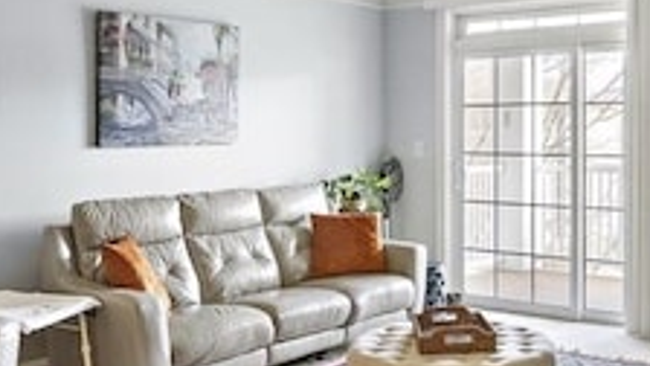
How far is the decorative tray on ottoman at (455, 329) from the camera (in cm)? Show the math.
Edges: (414, 333), (496, 330)
True span ≈ 31.2 cm
Span in pixels = √((496 - 414)² + (333 - 330)²) = 82 px
Focal length ≈ 910 px
Depth = focal length · true span / span in pixels = 910 · 31.2 / 82 = 346.2 cm
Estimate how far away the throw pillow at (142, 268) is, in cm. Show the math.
Edges: (123, 237), (167, 307)
True span ≈ 38.7 cm
Span in pixels = √((167 - 123)² + (307 - 237)²) = 83 px
Depth = focal length · true span / span in pixels = 910 · 38.7 / 83 = 424.3 cm
